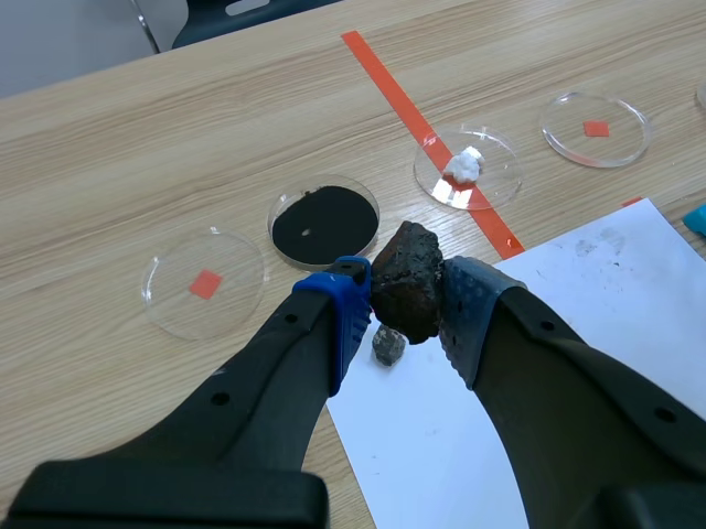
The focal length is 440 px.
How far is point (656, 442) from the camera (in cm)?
6.2
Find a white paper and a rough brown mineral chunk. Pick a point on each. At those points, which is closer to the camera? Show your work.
White paper: at (623, 280), depth ≈ 31.2 cm
Rough brown mineral chunk: at (408, 269), depth ≈ 12.4 cm
Comparison: 12.4 < 31.2
Closer to the camera: rough brown mineral chunk
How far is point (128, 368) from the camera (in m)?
0.292
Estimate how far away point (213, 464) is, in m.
0.061
